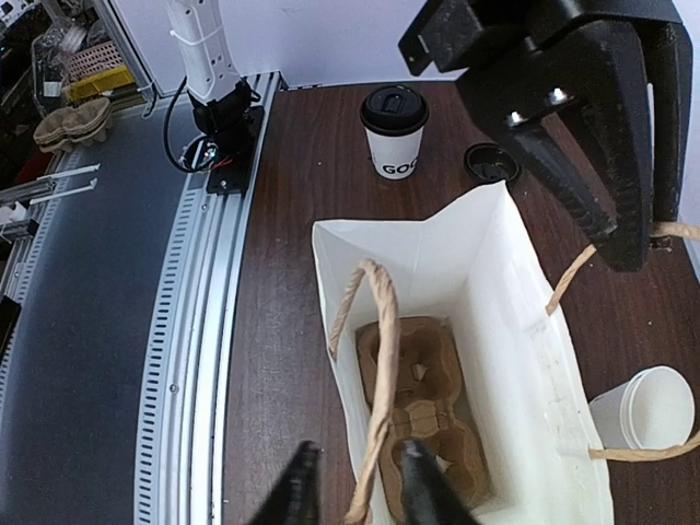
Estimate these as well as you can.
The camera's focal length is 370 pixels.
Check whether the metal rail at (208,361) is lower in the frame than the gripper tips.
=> no
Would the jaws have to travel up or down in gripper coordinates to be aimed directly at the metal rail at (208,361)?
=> down
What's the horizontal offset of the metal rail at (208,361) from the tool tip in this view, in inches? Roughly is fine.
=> left: 7 inches
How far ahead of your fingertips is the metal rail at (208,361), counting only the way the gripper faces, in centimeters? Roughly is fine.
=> 28 centimeters
